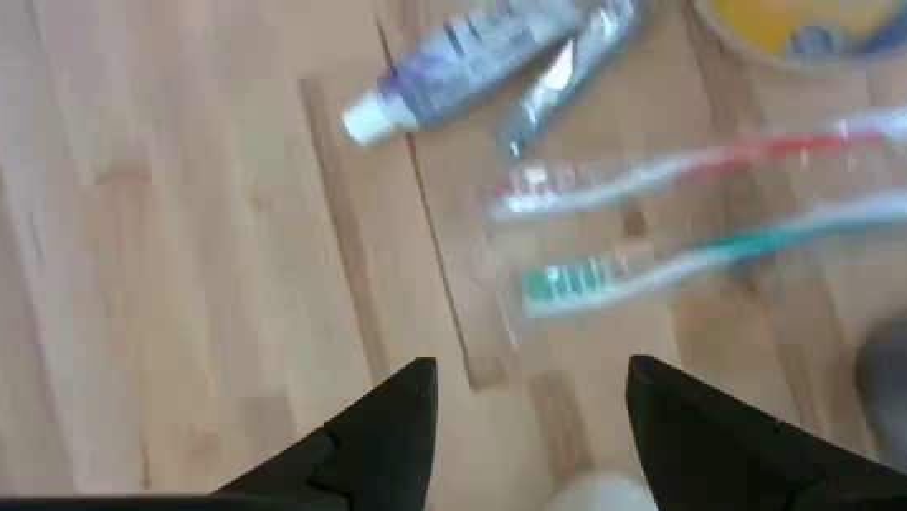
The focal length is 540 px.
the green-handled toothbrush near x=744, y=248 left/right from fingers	Right: 8.4 cm.
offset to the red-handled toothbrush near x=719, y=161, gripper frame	Right: 7.6 cm, up: 3.2 cm and forward: 11.5 cm.
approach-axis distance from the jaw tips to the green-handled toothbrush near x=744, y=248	10.0 cm.
